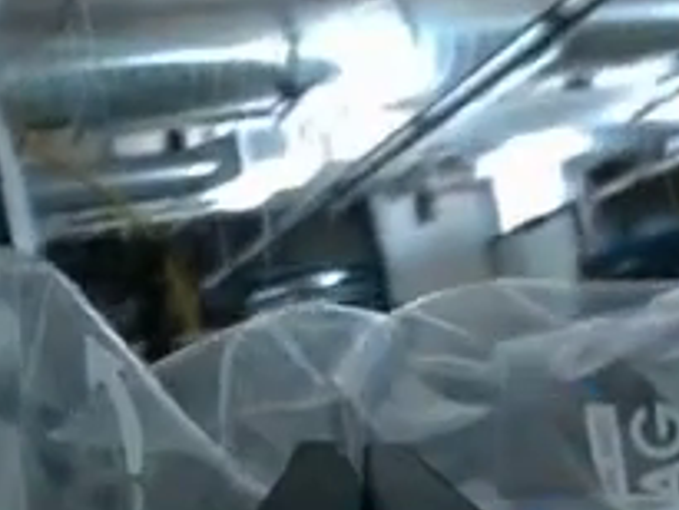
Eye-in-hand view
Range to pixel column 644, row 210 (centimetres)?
552.2
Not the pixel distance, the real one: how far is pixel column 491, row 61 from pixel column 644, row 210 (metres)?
1.126
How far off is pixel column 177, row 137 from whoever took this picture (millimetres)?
5485
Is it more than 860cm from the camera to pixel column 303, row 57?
no
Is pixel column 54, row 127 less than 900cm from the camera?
yes
